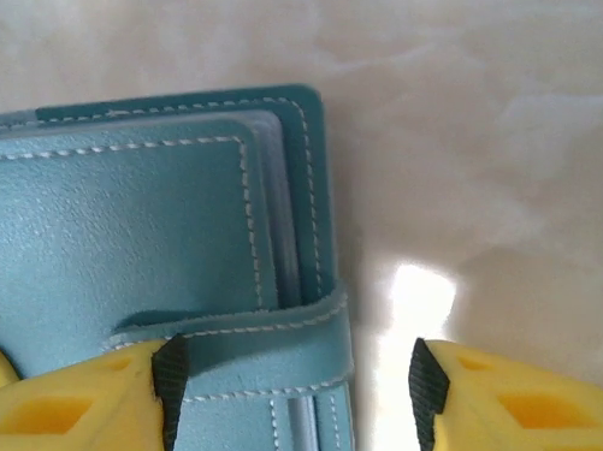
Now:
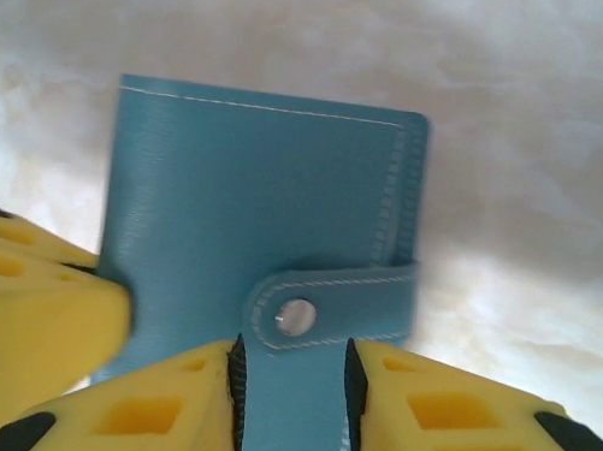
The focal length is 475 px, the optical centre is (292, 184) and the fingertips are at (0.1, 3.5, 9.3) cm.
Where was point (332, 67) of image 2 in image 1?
[199, 72]
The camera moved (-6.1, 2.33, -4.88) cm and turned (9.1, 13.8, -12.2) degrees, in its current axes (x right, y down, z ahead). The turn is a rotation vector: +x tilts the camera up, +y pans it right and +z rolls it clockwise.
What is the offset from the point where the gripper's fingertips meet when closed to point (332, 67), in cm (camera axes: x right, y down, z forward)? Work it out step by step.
Same point in image 1: (199, 72)
Lens distortion: small
Without the rotation = (199, 72) rotated by (-9.1, -13.8, 12.2) degrees = (97, 114)
Disparity in x = 97 - 332 = -235 px
Pixels from centre = 97 - 292 = -195 px
Depth = (focal length × move right - pixels from centre × move ahead) / disparity = (475 × (-6.1) - (-195) × (-4.88)) / (-235) = (-2897.5 - 951.6) / (-235) = -3849.1 / (-235) = 16.4 cm
Right of the camera = (x - centre x) × depth / focal length = (332 - 292) × 16.4 / 475 = 1.4 cm
Down from the camera = (y - centre y) × depth / focal length = (67 - 184) × 16.4 / 475 = -4.0 cm
Offset = (right, down, depth) - fingertips = (1.4, -4.0, 16.4) - (0.1, 3.5, 9.3) = (1.3, -7.5, 7.1) cm
Would the fingertips close on that exact spot? no
